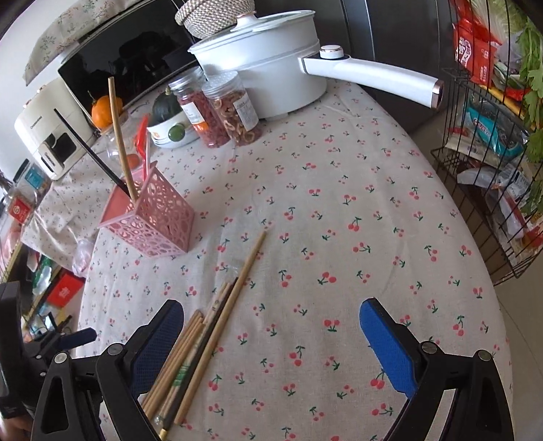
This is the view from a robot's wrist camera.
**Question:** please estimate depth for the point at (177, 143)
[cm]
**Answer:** 40.4 centimeters.

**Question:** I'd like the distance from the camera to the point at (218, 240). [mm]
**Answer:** 267 millimeters.

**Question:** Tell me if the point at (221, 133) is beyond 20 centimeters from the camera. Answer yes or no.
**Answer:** Yes.

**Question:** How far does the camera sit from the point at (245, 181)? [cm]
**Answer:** 30.9 centimeters.

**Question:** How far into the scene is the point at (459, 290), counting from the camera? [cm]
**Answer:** 14.5 centimeters.

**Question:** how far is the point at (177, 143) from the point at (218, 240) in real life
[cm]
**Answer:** 25.7 centimeters.

